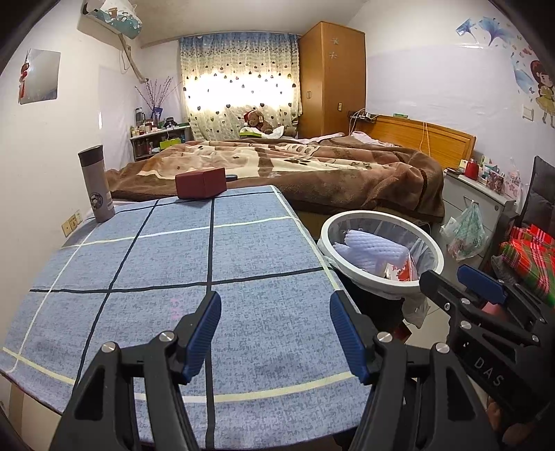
**does the brown blanket @ (x=295, y=167) exceed 0.52m in distance from the camera**
yes

**How far away does the surface at (x=408, y=204) sit from the point where this was shot?**
0.856m

**Please tell me whether the grey thermos @ (x=96, y=184) or the blue checked tablecloth @ (x=173, y=264) is farther from the camera.**
the grey thermos

